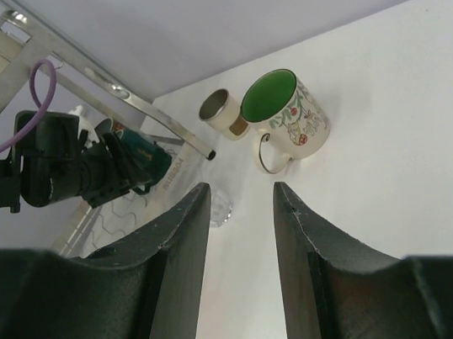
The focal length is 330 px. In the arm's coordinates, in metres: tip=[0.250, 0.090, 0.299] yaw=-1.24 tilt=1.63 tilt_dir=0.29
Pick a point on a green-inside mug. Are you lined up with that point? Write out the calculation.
Green-inside mug: at (289, 117)
Going straight down, the gripper lands at: (417, 329)
Error right in the image: about -0.060 m
Error up in the image: about 0.262 m
Image right, in the arm's axes = (cos(yaw), sin(yaw)) = (cos(-1.24), sin(-1.24)) = (0.325, -0.946)
Image up, in the arm's axes = (-sin(yaw), cos(yaw)) = (0.946, 0.325)
Move = error right * image right + error up * image up = -0.060 * (0.325, -0.946) + 0.262 * (0.946, 0.325) = (0.228, 0.142) m
New position = tip + move = (0.250, 0.090) + (0.228, 0.142) = (0.478, 0.232) m
Distance to move = sqrt(0.228^2 + 0.142^2) = 0.269 m
Lined up (within 0.02 m)? 0.269 >= 0.02, so no
